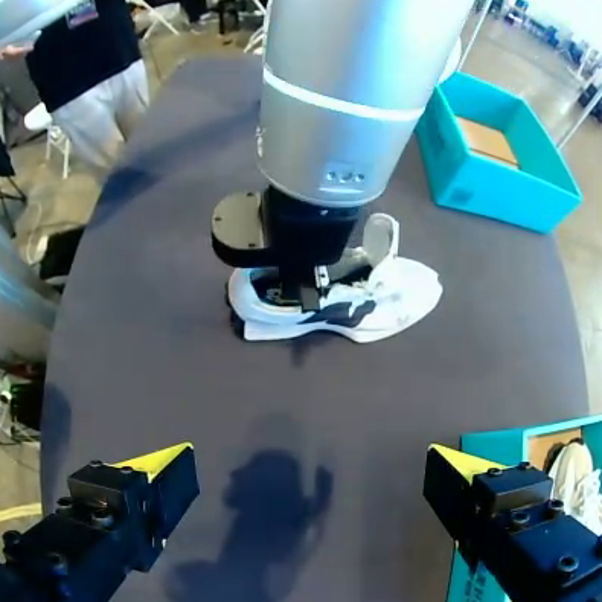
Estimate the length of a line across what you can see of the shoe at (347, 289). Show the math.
Real size ~ 25.6 cm
Opposite edges: (240, 332), (415, 262)
Size in the image = sqrt((415 - 240)**2 + (332 - 262)**2) = 188 px
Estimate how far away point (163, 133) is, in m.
0.54
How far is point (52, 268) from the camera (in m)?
0.84
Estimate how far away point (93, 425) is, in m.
0.37
